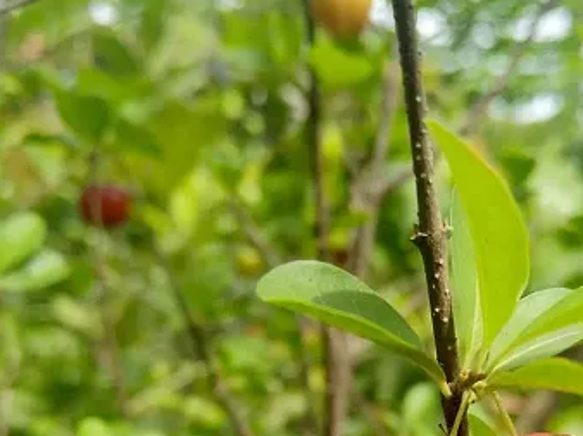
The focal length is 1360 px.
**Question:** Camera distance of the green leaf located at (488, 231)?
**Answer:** 17.9 cm.

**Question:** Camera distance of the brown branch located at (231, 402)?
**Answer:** 40.0 cm.

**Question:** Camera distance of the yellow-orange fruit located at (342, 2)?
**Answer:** 38.7 cm.

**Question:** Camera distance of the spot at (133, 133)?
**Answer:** 38.4 cm.

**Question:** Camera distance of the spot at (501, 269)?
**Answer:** 18.3 cm.

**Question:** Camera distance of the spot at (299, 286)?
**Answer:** 18.9 cm.

